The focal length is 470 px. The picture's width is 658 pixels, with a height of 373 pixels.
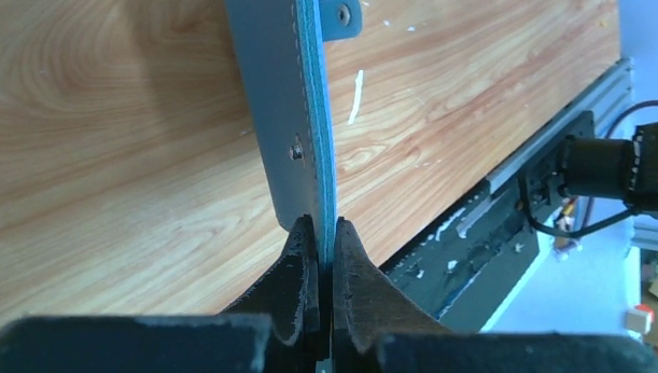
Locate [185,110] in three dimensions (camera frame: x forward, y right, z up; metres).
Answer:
(0.203, -0.063, 0.033)

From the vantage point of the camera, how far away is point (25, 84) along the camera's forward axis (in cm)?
16.1

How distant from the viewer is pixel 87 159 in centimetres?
17.7

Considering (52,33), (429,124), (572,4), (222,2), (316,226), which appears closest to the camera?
(316,226)

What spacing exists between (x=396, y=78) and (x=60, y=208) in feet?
0.685

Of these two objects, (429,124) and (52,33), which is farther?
(429,124)

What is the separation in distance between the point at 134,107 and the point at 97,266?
0.065 meters

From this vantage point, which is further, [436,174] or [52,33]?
[436,174]

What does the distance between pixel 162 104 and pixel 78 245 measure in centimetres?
6.5

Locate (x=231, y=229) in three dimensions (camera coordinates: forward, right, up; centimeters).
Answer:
(22.6, -4.7, -2.0)

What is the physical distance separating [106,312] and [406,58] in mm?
229

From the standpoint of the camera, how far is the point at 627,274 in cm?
76.7

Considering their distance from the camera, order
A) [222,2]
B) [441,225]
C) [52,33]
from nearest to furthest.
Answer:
[52,33]
[222,2]
[441,225]

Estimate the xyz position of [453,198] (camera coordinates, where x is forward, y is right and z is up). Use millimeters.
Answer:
(365, 98, -10)

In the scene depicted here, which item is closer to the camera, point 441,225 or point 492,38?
point 441,225

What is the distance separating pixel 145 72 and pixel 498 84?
30.9 centimetres

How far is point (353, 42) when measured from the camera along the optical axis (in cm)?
27.1

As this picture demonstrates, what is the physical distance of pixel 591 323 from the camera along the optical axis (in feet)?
2.141

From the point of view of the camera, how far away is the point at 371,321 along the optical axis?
75 millimetres

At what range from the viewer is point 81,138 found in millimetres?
175

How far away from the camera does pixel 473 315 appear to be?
0.400 meters

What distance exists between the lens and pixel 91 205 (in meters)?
0.180

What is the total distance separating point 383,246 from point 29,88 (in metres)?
0.218
